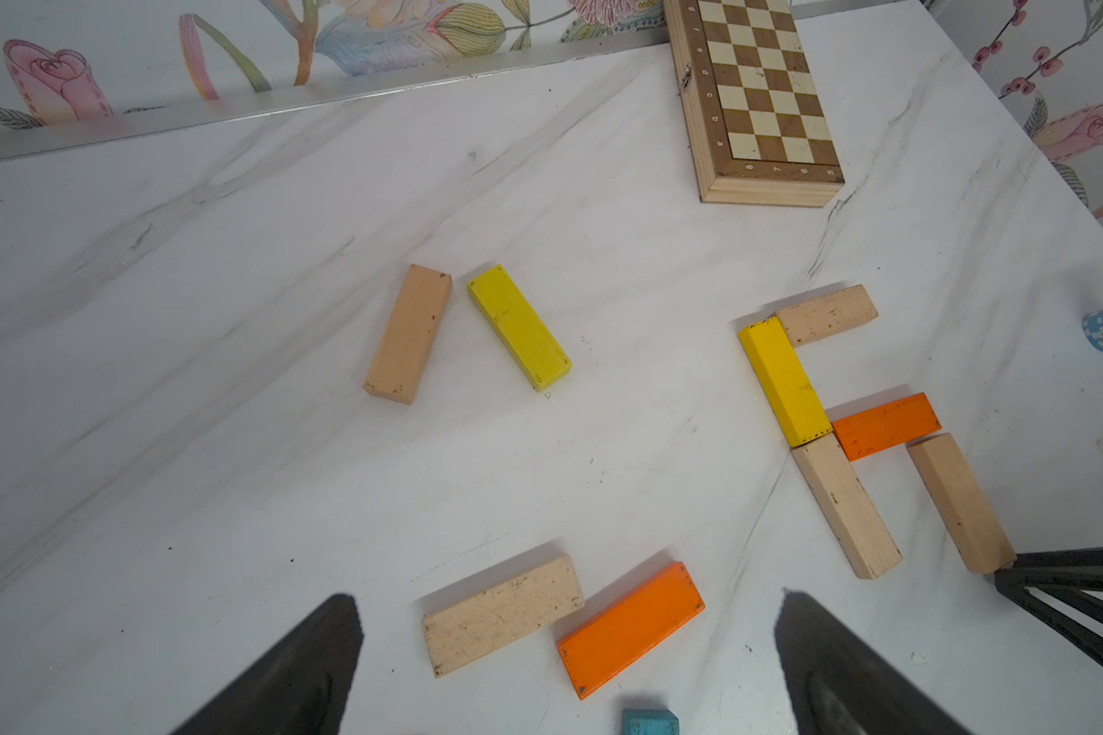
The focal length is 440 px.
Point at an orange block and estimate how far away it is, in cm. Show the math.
Pixel: (631, 628)
Edges: (568, 672), (694, 585)
Size in pixels = sqrt((694 - 568)^2 + (672 - 585)^2) = 153 px
Physical size: about 8.7 cm
Distance = focal length * physical size / size in pixels = 440 * 8.7 / 153 = 25.0 cm
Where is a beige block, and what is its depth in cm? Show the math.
Pixel: (526, 603)
Edges: (427, 649), (578, 582)
Size in pixels = sqrt((578 - 427)^2 + (649 - 582)^2) = 165 px
Physical size: about 8.8 cm
Distance = focal length * physical size / size in pixels = 440 * 8.8 / 165 = 23.5 cm
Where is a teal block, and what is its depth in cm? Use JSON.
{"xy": [652, 728], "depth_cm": 24.2}
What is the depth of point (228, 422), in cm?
27.1
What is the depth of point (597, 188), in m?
0.371
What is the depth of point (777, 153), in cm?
37.3
